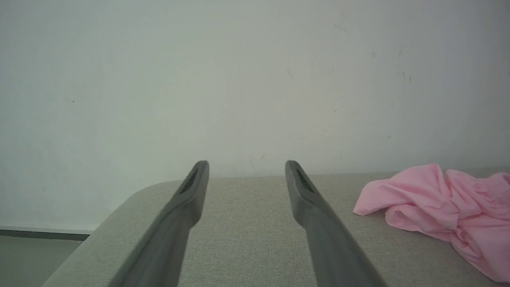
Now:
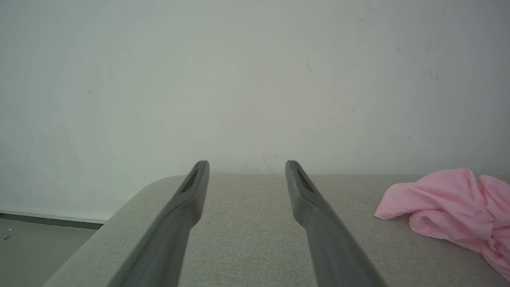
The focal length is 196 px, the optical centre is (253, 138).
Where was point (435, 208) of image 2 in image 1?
[406, 202]
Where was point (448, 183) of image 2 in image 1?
[417, 179]
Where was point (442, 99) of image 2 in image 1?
[416, 99]
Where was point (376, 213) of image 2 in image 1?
[354, 210]
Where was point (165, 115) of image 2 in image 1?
[151, 122]
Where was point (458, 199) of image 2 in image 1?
[427, 193]
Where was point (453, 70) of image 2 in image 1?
[425, 72]
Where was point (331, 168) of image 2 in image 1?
[316, 168]
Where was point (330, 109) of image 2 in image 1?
[312, 111]
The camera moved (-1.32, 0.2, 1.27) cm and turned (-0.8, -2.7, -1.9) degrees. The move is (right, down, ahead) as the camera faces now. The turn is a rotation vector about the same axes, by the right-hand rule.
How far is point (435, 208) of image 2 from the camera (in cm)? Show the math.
In image 1: (406, 202)
Lens distortion: too large to triangulate
Estimated depth ≈ 24.0 cm
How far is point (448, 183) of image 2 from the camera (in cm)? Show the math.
In image 1: (417, 179)
Lens distortion: too large to triangulate
Estimated depth ≈ 24.5 cm
